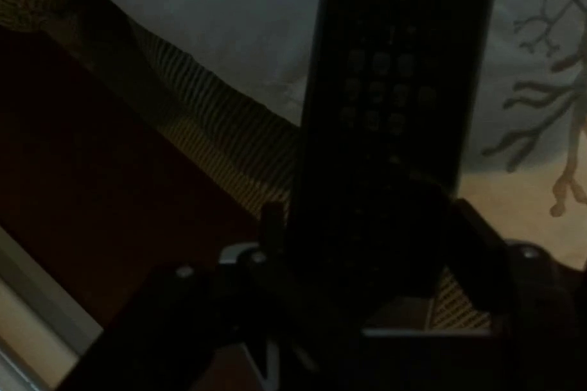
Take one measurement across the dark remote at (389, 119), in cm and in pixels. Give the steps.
Actual span: about 5.1 cm
Opposite edges: (305, 104), (465, 134)
Span in pixels = sqrt((465 - 305)^2 + (134 - 104)^2) = 163 px
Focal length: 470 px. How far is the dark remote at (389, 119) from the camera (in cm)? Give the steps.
Distance from the camera = focal length * actual span / span in pixels = 470 * 5.1 / 163 = 14.7 cm
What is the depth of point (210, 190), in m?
0.493
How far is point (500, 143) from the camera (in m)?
0.202
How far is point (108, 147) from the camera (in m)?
0.505
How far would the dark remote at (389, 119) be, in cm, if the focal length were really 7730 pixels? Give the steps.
Distance from the camera = focal length * actual span / span in pixels = 7730 * 5.1 / 163 = 241.9 cm
